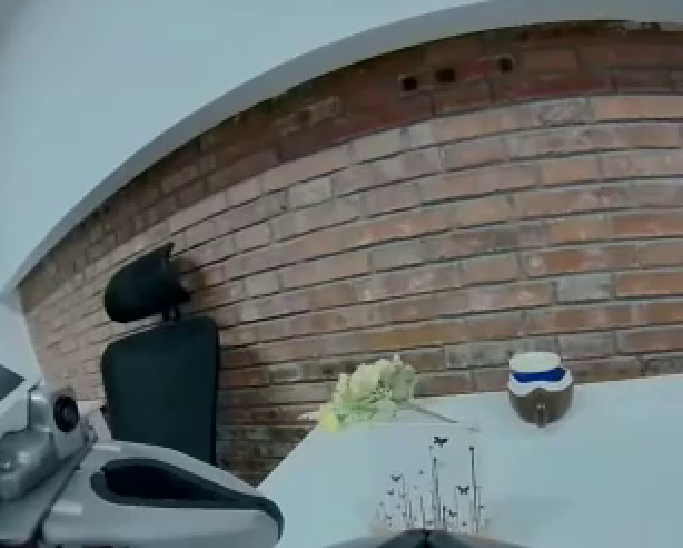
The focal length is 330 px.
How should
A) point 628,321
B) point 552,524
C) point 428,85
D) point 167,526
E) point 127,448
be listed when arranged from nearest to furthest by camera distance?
point 167,526
point 127,448
point 552,524
point 628,321
point 428,85

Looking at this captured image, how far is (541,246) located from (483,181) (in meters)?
0.17

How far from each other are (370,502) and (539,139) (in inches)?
26.56

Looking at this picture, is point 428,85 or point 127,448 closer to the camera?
point 127,448

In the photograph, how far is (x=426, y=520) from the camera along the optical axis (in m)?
0.20

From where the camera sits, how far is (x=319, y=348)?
32.17 inches

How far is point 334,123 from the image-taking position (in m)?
0.76

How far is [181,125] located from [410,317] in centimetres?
68.6

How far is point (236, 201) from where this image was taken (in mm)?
893

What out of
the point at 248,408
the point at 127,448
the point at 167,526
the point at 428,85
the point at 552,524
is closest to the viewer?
the point at 167,526

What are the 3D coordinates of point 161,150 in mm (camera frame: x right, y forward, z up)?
(-469, 891, 331)

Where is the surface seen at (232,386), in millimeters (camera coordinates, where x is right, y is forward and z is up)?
(-329, 965, -311)

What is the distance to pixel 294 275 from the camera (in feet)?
2.73

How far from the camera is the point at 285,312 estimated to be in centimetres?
85.2

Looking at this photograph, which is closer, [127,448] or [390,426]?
[127,448]

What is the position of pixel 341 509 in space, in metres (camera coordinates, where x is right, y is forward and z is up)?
(-0.013, 0.326, -0.261)

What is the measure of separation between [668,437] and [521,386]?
21.0 cm

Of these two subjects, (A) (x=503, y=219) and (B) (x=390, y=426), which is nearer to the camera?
(B) (x=390, y=426)

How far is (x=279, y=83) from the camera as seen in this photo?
2.362 ft

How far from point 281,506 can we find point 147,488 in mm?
273

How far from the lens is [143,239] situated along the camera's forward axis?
3.537 feet

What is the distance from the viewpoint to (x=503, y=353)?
620 millimetres

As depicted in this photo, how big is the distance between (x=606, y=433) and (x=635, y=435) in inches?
1.52
